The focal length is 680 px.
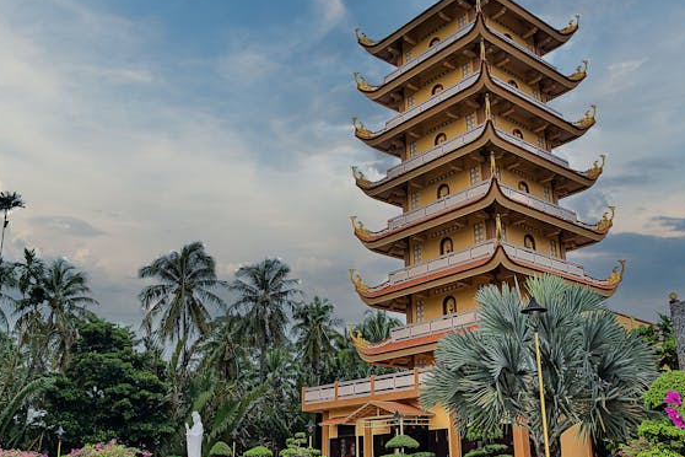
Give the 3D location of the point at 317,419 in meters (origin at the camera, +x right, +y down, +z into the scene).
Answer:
(-1.45, 11.09, 39.63)

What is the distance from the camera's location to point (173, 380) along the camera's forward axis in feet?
139

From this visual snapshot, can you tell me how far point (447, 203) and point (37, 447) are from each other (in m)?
24.3

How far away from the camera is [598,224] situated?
102 ft

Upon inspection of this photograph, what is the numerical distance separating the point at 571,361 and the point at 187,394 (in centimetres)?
3316

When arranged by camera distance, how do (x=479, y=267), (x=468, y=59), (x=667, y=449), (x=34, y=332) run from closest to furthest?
(x=667, y=449) → (x=479, y=267) → (x=468, y=59) → (x=34, y=332)

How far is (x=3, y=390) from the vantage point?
3229 centimetres

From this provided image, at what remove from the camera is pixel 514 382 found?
14.5 metres

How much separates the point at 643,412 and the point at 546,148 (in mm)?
20746

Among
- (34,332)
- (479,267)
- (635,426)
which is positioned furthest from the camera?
(34,332)

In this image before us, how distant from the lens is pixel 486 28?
3036cm

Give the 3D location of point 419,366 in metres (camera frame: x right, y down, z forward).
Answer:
(3.24, 5.82, 28.71)

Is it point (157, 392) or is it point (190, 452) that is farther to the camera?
point (157, 392)

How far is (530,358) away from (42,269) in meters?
39.6

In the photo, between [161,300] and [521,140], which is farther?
[161,300]

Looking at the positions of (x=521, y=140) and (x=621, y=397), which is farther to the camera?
(x=521, y=140)

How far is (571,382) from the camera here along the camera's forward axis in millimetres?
14000

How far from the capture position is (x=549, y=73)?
33189mm

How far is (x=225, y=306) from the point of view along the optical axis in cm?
4670

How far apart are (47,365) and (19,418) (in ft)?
37.2

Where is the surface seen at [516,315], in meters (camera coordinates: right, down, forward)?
(3.82, 1.90, 14.92)

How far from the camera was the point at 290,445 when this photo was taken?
20.9 m

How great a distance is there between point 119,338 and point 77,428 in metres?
5.07
